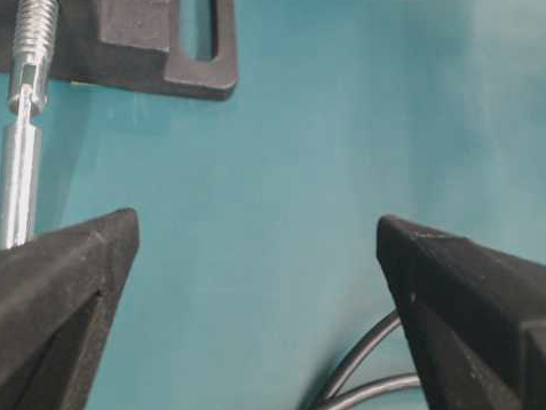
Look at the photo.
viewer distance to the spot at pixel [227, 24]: 12.6 in
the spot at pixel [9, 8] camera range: 9.8 in
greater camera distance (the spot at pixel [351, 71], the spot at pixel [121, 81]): The spot at pixel [351, 71]
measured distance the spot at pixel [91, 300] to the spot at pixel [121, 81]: 6.4 in
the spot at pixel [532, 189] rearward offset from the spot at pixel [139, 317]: 3.7 in
